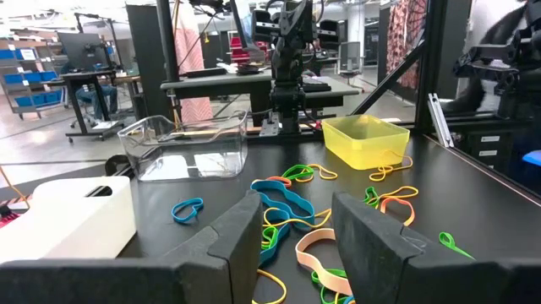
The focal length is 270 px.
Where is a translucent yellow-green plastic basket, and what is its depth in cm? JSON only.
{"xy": [378, 139], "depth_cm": 52.2}
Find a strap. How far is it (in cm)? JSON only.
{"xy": [196, 202], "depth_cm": 47.1}
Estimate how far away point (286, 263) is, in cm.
32.3
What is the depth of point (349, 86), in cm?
117.5
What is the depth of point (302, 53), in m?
0.623
